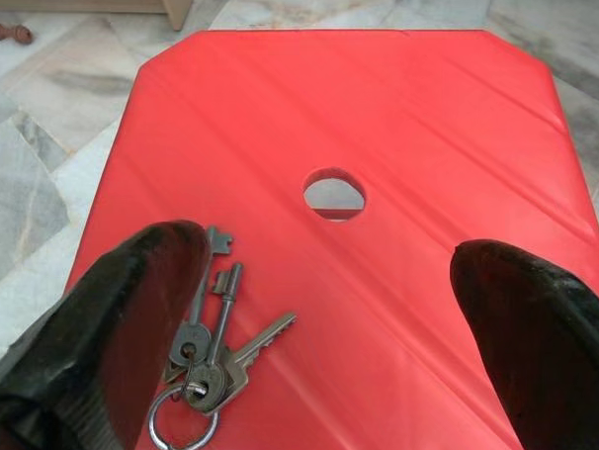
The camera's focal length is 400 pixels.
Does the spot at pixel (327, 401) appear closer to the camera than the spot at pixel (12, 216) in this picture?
Yep

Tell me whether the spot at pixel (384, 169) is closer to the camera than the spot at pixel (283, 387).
Nope

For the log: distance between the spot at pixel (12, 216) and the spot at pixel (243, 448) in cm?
76 cm

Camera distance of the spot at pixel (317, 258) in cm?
19 cm

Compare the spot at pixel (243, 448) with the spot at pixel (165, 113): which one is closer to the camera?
The spot at pixel (243, 448)

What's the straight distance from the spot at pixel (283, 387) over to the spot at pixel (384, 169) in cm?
12 cm

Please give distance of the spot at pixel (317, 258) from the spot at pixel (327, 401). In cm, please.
6 cm

